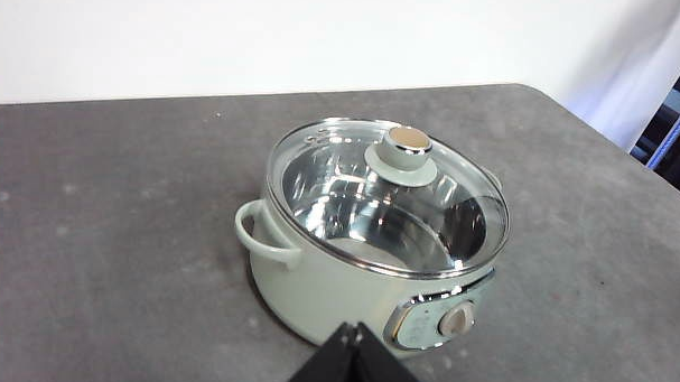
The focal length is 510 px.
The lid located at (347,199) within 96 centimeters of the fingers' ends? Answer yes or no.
Yes.
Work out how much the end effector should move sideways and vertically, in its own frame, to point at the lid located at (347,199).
0.5 centimeters to the left / 8.9 centimeters down.
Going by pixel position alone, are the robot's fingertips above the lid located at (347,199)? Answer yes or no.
No.
